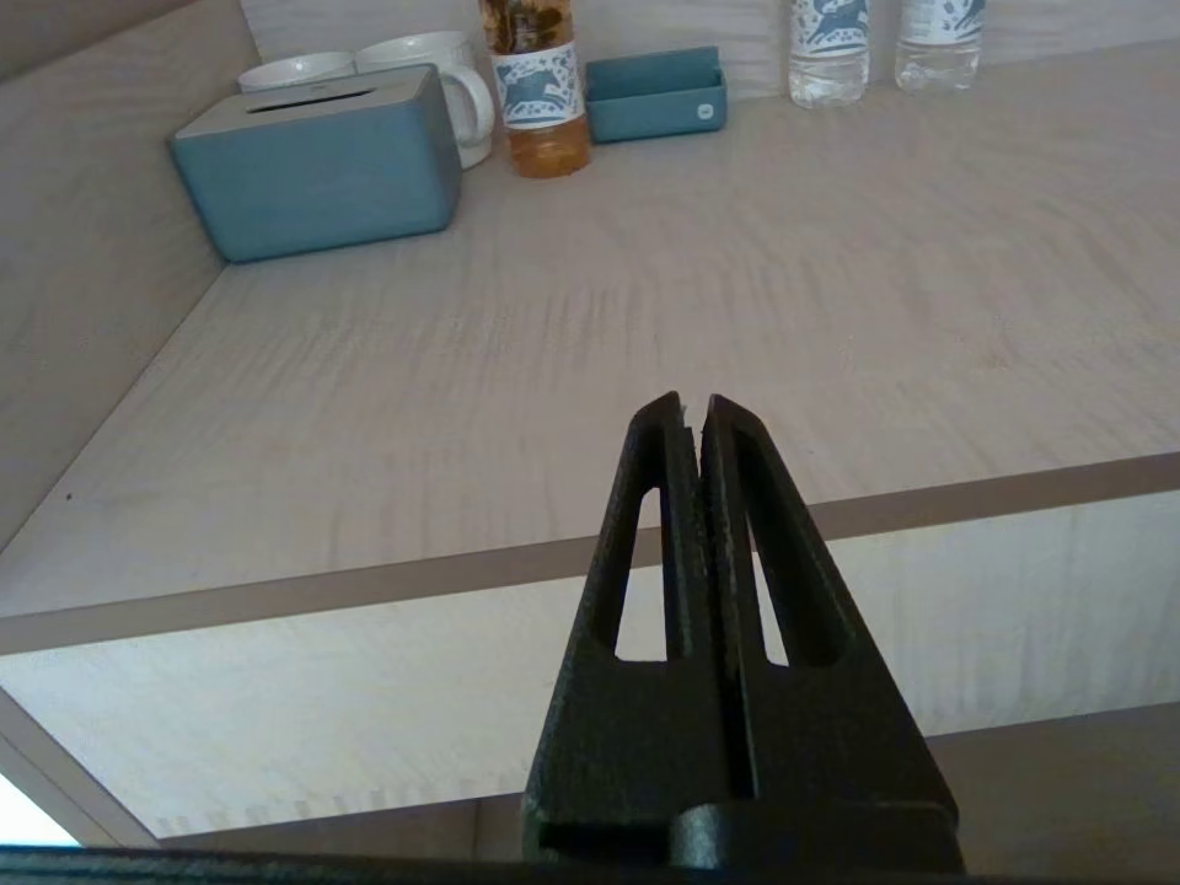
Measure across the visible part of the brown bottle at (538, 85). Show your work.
Physical span ≈ 5.8 cm
Opposite edges: (499, 91), (579, 79)
Span in pixels = √((579 - 499)² + (91 - 79)²) = 81 px
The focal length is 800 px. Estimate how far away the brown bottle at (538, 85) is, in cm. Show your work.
Depth = focal length × physical span / span in pixels = 800 × 5.8 / 81 = 57.3 cm
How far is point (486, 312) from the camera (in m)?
0.443
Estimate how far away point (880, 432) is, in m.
0.318
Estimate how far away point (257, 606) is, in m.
0.290
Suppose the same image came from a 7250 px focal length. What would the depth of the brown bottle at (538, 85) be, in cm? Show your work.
Depth = focal length × physical span / span in pixels = 7250 × 5.8 / 81 = 519.1 cm
